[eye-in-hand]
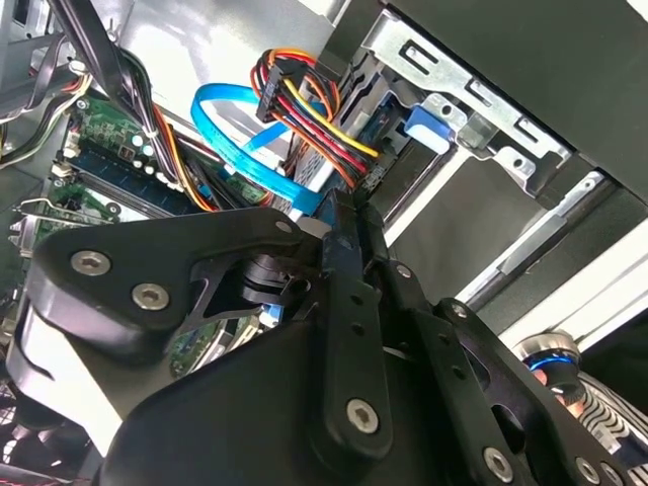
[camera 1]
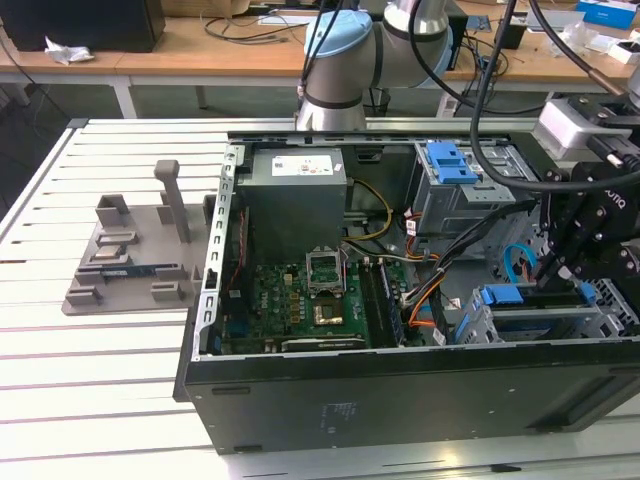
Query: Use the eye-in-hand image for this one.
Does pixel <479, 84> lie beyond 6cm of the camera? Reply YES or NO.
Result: YES
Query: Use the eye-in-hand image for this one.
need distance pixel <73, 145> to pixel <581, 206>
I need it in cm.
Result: about 31.6cm
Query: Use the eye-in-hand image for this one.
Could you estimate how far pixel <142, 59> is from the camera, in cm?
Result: about 28.3cm
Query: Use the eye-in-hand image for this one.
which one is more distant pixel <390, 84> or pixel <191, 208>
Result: pixel <191, 208>
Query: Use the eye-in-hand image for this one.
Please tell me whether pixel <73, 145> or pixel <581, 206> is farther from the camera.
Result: pixel <73, 145>
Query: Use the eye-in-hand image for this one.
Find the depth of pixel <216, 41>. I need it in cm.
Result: about 27.5cm
